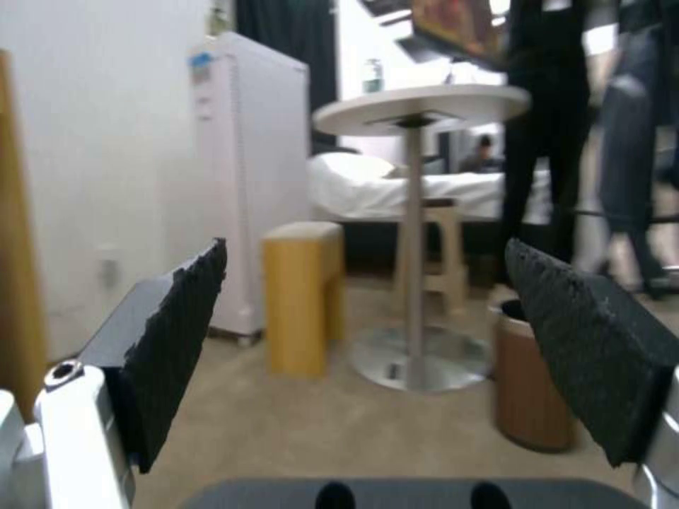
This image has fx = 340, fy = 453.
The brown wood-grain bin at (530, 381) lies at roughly 89 cm from the camera.
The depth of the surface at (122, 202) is 161 cm.
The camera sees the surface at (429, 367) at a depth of 134 cm.
